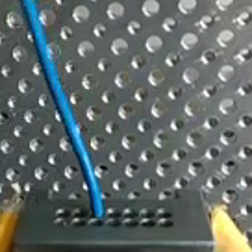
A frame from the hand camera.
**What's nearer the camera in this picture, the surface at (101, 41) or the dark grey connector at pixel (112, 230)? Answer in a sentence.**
Comparing how far the surface at (101, 41) and the dark grey connector at pixel (112, 230) are from the camera, the nearer is the dark grey connector at pixel (112, 230).

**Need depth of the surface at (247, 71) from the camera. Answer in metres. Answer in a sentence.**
From the lens, the surface at (247, 71) is about 0.320 m away.

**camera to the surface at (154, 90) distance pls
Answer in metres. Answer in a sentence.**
The range from the camera to the surface at (154, 90) is 0.331 m.

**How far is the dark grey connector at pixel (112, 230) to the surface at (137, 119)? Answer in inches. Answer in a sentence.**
The distance separating the dark grey connector at pixel (112, 230) and the surface at (137, 119) is roughly 8.9 in.

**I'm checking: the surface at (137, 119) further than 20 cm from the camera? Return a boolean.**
true

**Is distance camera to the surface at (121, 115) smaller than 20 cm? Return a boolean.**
false

